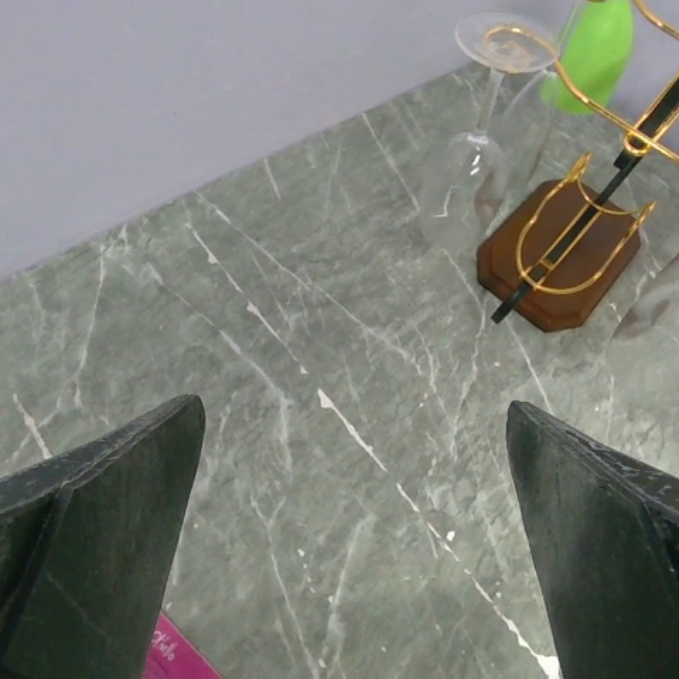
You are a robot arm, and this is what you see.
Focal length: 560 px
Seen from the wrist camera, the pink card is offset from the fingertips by 13.9 cm left.
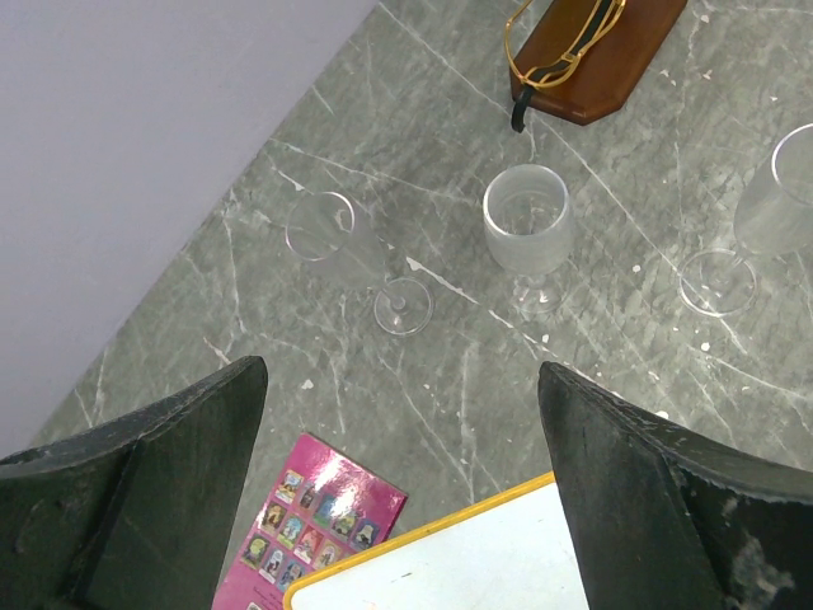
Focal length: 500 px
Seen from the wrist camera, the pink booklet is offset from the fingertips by 8.0 cm left.
